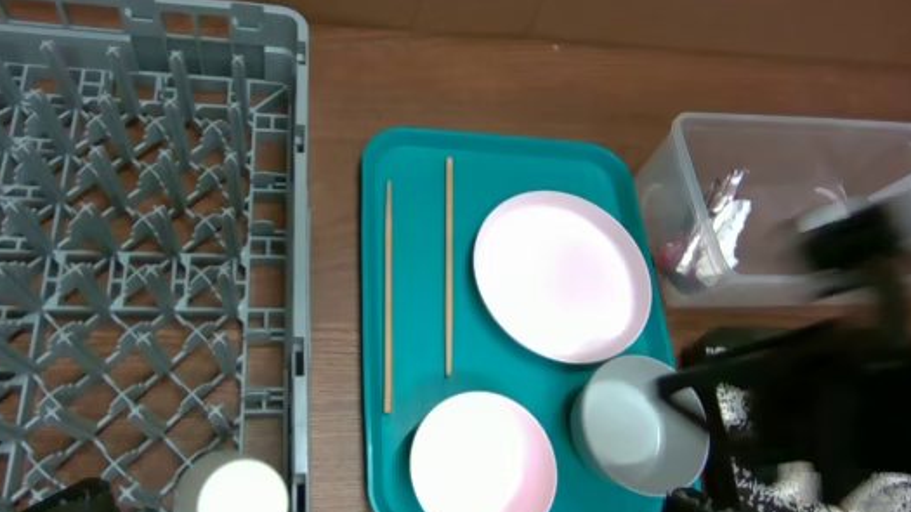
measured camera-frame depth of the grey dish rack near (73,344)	0.432 m.
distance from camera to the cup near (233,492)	0.348 m.
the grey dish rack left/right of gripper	Left.
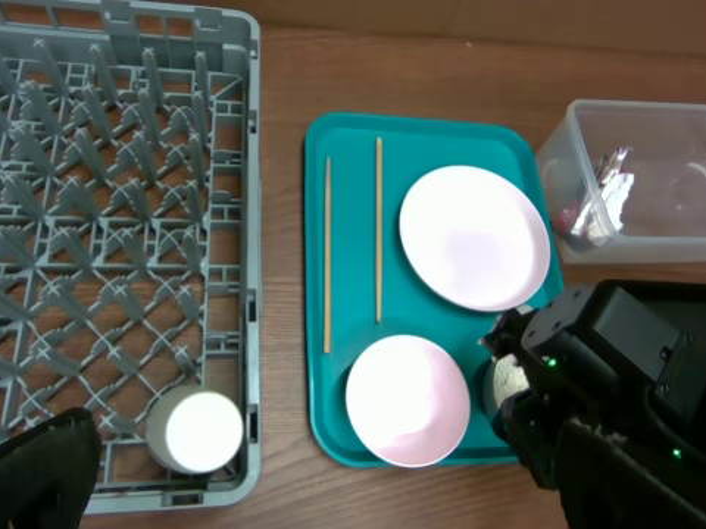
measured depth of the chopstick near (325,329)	0.498 m.
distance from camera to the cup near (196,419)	0.349 m.
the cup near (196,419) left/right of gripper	Left.
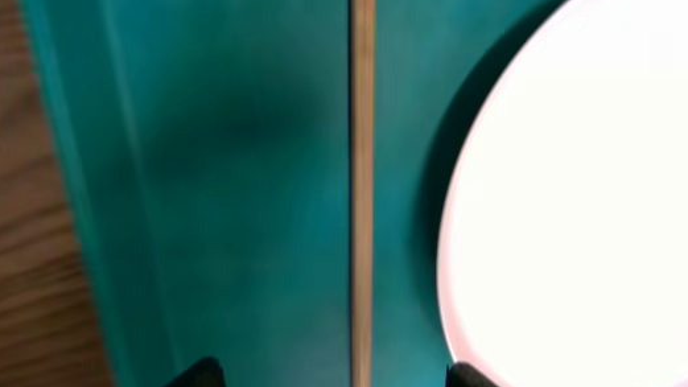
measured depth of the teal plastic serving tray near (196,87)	0.132 m.
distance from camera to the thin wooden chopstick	0.130 m.
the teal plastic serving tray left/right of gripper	Left.
